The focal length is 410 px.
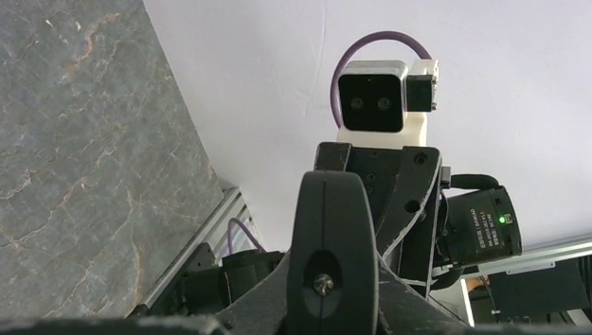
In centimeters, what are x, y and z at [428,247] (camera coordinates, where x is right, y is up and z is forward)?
(7.4, -4.5, 22.0)

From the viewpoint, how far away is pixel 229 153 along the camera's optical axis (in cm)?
82.5

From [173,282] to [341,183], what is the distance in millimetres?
540

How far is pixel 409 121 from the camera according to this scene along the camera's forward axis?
0.264 m

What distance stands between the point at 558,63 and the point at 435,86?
1.883 ft

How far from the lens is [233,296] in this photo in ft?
1.722

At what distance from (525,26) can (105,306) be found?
0.739 m

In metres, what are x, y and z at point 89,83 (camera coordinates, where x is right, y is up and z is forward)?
(-0.248, 0.101, 0.526)

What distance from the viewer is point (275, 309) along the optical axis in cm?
8.2

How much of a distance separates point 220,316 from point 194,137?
69.0 cm

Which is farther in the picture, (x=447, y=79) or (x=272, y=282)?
(x=447, y=79)

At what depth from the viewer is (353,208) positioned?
76 millimetres

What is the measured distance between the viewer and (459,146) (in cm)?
75.2

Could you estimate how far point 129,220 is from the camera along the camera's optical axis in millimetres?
526

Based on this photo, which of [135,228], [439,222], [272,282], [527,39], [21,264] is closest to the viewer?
[272,282]

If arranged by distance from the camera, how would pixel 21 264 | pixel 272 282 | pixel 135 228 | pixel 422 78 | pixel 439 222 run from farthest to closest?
pixel 135 228 → pixel 21 264 → pixel 439 222 → pixel 422 78 → pixel 272 282

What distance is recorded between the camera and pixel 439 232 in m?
0.290

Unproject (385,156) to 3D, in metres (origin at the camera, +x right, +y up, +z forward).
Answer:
(0.056, 0.007, 0.248)

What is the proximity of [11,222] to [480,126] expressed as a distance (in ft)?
2.301

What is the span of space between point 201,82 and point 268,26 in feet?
0.529

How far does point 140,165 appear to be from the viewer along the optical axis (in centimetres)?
57.8

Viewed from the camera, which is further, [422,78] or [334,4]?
[334,4]

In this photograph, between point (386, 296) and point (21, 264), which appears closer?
point (386, 296)
